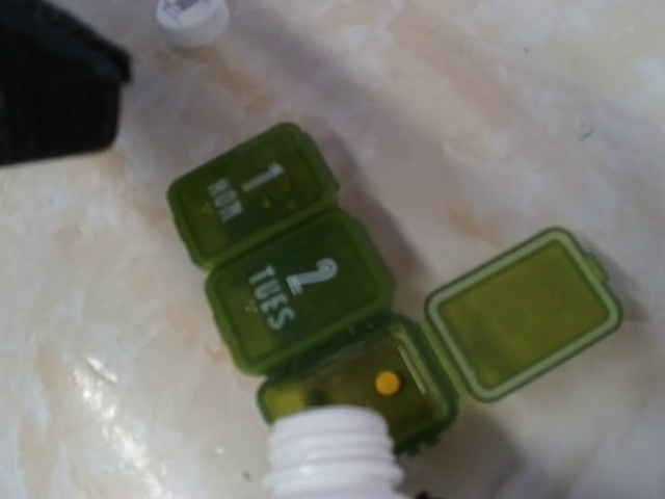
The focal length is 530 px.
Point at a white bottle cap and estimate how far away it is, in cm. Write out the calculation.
Pixel: (190, 23)
Edge pixels: (159, 23), (227, 23)
Size in the image = 227 - 159 = 68 px
Physical size: about 2.5 cm
Depth = focal length * physical size / size in the image = 530 * 2.5 / 68 = 19.5 cm
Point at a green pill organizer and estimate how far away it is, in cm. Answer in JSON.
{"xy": [301, 285], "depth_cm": 12.2}
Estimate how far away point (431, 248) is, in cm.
14.5
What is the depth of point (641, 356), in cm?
12.5
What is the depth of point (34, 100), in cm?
6.1
